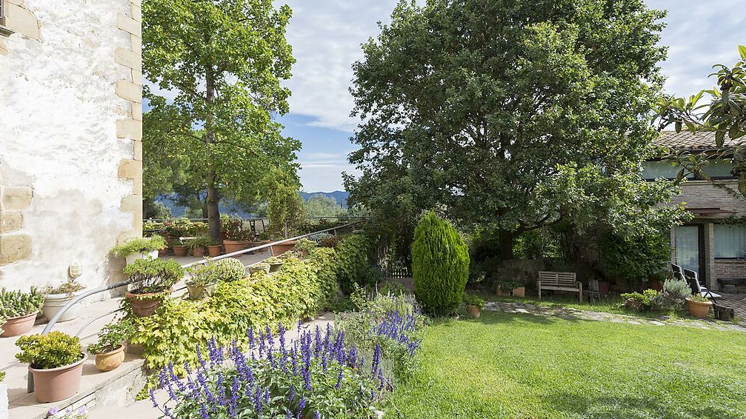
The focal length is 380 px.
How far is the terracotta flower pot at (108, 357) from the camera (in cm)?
415.6
